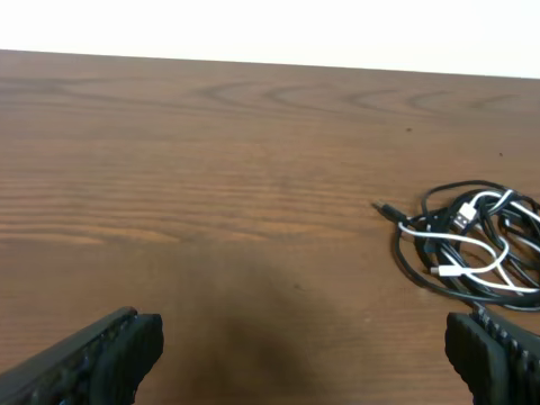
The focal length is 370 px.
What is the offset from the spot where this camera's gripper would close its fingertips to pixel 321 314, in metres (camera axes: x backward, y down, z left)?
(-0.182, 0.052, -0.030)

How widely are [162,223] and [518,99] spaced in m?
0.559

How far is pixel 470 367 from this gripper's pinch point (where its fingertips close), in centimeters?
4.0

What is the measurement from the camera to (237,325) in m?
0.269

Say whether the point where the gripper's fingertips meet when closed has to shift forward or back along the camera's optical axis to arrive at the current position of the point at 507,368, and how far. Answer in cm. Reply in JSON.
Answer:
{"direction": "back", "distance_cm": 2.9}

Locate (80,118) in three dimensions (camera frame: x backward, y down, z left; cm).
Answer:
(-44.2, -9.6, 21.6)

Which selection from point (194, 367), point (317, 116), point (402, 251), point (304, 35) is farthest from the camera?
point (304, 35)

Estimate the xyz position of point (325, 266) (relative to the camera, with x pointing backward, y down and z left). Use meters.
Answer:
(-0.308, 0.054, -0.048)

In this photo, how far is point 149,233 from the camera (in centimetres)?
32.6

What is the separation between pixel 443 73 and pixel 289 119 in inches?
12.31

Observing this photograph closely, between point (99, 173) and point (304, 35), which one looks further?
point (304, 35)

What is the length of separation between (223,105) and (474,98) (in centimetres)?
37.7

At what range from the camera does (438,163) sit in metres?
0.413

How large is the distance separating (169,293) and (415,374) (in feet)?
0.622

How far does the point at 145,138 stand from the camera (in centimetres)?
42.0

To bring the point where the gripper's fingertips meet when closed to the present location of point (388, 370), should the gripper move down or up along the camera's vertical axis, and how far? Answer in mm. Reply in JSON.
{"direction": "down", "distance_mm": 84}

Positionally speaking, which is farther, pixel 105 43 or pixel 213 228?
pixel 105 43

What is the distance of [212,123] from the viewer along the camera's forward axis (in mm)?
448

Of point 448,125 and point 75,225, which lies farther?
point 448,125

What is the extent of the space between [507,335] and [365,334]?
0.682 ft

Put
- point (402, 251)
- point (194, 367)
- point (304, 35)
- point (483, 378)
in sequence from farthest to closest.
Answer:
point (304, 35) > point (402, 251) > point (194, 367) > point (483, 378)

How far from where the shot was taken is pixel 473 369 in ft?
0.252

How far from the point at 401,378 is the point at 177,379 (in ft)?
0.493

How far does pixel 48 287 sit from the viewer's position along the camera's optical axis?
287 millimetres

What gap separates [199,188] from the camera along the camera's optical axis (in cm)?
36.9

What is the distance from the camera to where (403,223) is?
0.327 m

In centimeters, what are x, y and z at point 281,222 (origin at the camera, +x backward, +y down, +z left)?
(-34.1, 1.8, -1.2)
